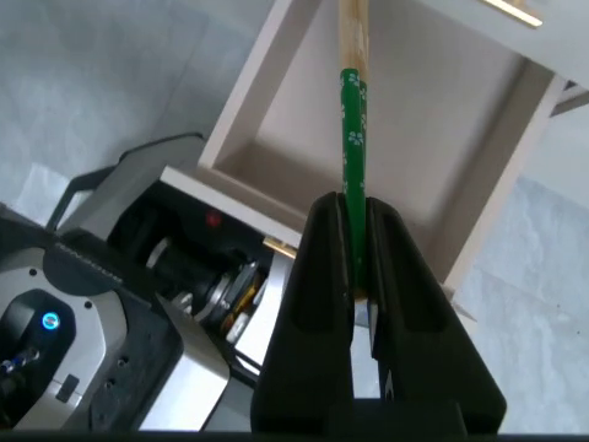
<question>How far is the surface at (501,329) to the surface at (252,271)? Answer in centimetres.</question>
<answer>63.6</answer>
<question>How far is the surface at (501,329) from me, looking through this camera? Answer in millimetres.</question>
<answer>968</answer>
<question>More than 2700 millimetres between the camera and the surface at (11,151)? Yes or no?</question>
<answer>no</answer>
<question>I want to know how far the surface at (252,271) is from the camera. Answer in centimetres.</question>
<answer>87.5</answer>
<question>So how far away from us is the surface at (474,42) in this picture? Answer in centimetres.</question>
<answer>55.4</answer>
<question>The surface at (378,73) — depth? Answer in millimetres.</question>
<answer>582</answer>
